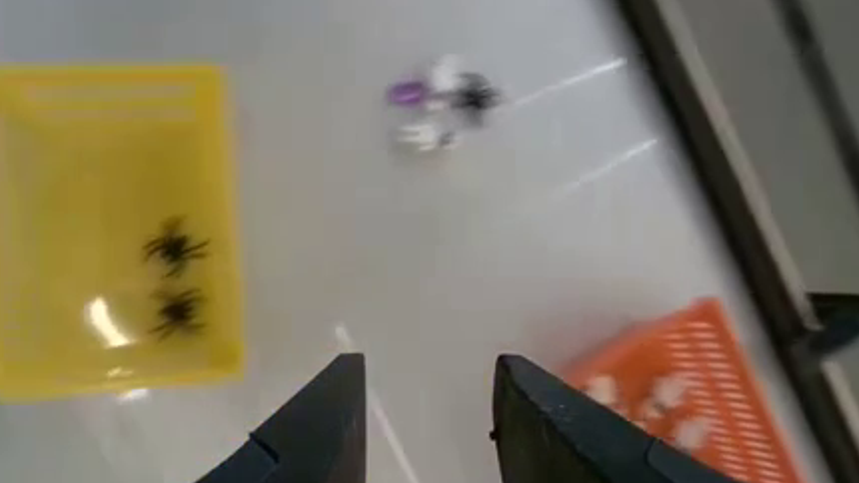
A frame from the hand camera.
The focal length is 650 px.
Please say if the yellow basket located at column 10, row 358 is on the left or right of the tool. That's left.
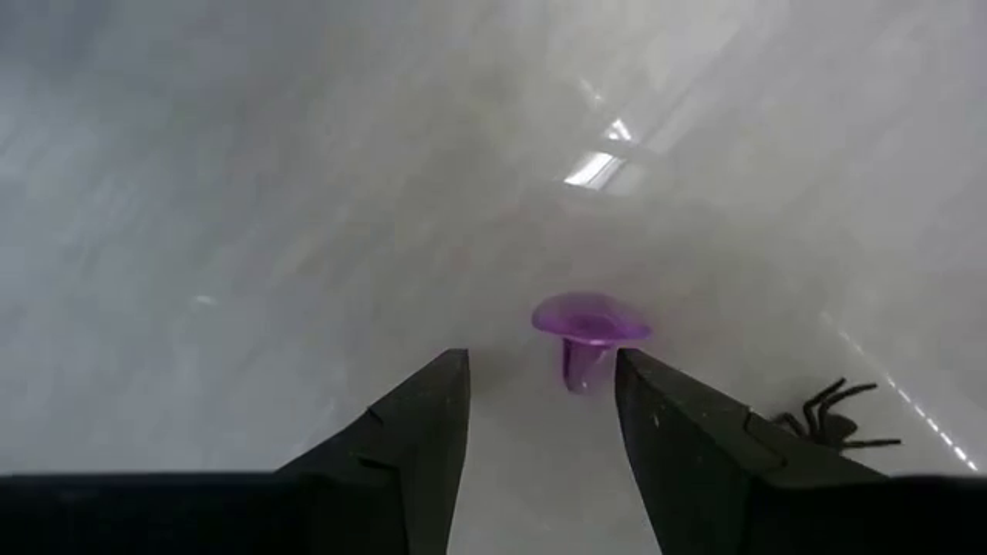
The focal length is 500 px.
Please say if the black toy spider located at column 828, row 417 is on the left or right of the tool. That's right.
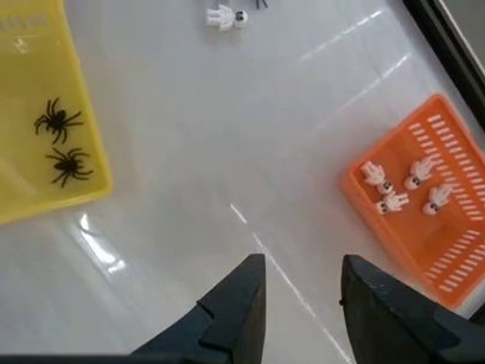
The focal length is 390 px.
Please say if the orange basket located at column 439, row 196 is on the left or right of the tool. That's right.
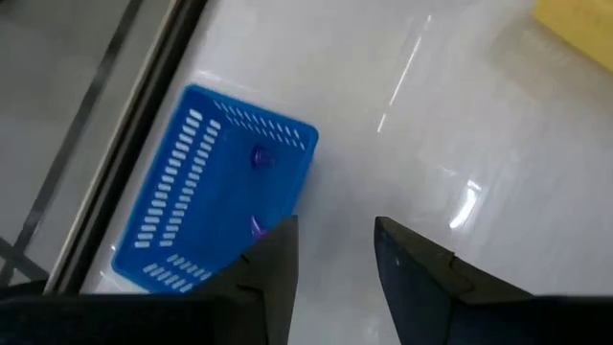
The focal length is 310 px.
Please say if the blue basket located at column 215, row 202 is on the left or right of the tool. That's left.
